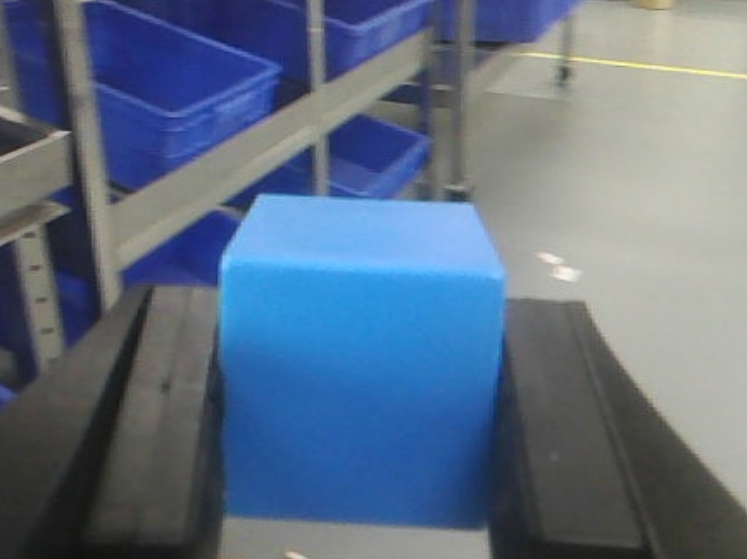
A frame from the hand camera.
Prompt: need width of the blue block at (363, 313)
Measure in inches. Leave out the unit.
Response: 1.3

